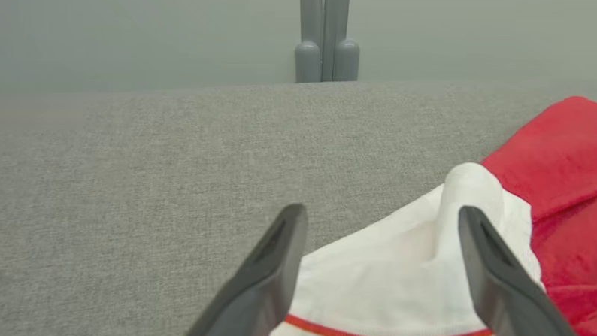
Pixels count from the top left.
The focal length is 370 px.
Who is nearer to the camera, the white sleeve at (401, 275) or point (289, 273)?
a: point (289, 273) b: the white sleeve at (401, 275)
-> a
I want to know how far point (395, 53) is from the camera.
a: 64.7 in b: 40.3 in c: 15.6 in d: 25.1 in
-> d
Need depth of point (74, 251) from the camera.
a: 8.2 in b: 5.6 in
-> a
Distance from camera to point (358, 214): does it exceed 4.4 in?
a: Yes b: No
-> a
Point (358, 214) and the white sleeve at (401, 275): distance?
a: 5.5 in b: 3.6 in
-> b
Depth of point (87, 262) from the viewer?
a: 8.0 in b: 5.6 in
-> a
